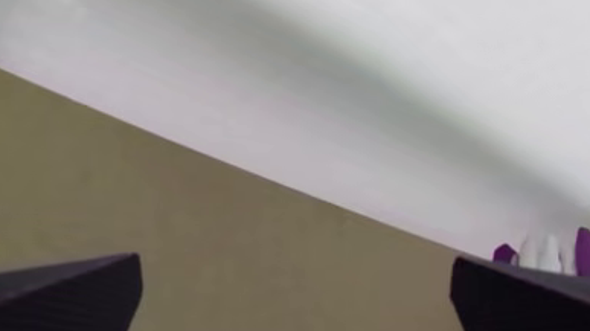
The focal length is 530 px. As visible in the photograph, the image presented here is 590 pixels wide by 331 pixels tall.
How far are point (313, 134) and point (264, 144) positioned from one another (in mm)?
67

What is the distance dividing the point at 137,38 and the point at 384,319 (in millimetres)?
425

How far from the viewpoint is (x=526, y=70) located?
1.751 ft

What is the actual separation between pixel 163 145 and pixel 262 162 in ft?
0.802

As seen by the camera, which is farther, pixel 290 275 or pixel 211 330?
pixel 290 275

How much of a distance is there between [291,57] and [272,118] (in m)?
0.116

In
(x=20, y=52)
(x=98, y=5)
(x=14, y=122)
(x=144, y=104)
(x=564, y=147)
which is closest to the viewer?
(x=14, y=122)

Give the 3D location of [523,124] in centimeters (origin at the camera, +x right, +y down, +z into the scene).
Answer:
(29.5, -5.1, 63.3)

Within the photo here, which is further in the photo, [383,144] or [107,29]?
[383,144]

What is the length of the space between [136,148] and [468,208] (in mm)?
599

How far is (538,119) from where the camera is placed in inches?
24.35

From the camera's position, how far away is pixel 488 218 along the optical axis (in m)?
0.895

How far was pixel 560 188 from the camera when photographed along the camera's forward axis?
805 millimetres

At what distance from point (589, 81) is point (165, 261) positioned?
1.650 ft

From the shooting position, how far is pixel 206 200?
0.513 meters

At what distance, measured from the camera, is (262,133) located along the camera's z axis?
664 millimetres

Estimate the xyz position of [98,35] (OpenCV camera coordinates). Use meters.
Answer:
(-0.202, -0.132, 0.502)

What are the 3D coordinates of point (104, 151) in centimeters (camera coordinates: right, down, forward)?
(-17.3, -1.1, 45.7)

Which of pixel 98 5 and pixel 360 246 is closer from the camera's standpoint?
pixel 98 5

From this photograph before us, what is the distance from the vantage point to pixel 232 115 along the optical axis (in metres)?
0.629

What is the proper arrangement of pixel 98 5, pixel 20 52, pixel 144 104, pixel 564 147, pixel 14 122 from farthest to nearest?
pixel 564 147, pixel 144 104, pixel 20 52, pixel 98 5, pixel 14 122

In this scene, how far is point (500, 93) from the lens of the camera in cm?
57.3

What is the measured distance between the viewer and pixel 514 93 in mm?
572
